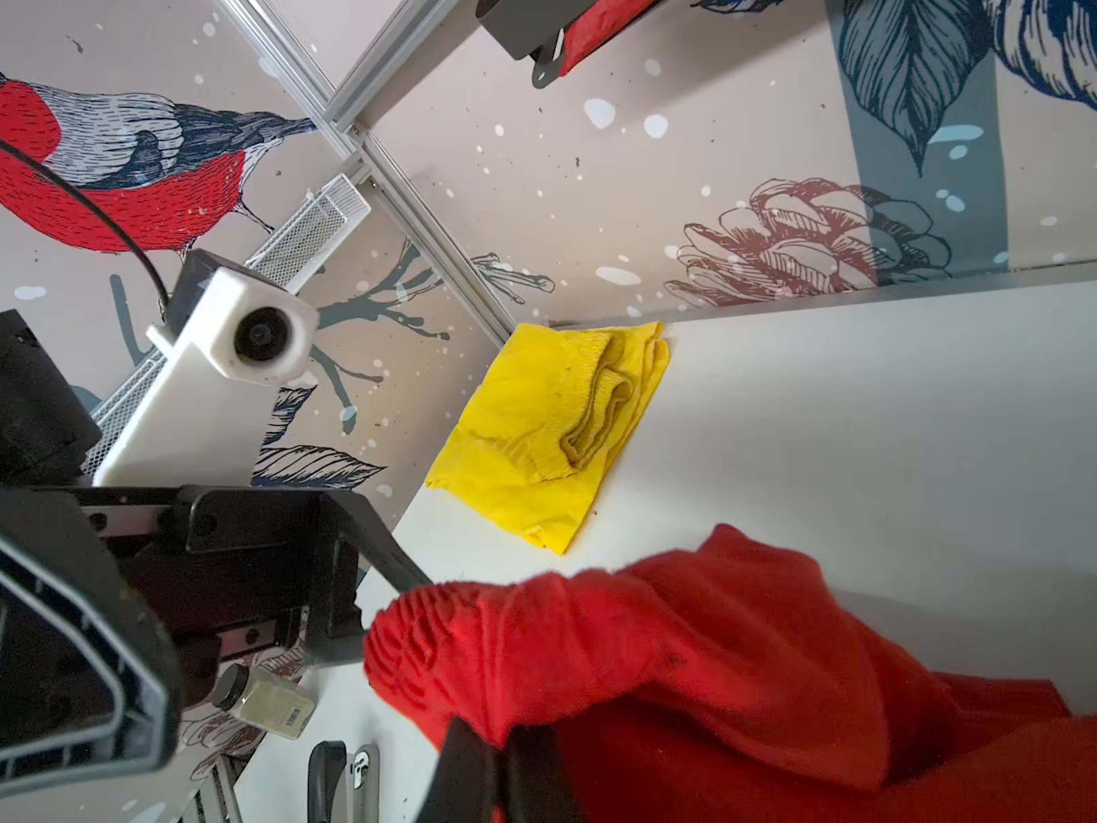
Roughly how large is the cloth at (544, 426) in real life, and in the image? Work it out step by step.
Physical size ≈ 25.5 cm
Edges: (492, 520), (599, 330)
Apparent size = √((599 - 492)² + (520 - 330)²) = 218 px
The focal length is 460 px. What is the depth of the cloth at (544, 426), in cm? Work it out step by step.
Distance = focal length × physical size / apparent size = 460 × 25.5 / 218 = 53.8 cm
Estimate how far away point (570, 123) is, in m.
0.514
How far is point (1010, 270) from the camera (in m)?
0.390
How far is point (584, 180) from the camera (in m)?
0.558
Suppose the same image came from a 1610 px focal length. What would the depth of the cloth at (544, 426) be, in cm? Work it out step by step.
Distance = focal length × physical size / apparent size = 1610 × 25.5 / 218 = 188.3 cm
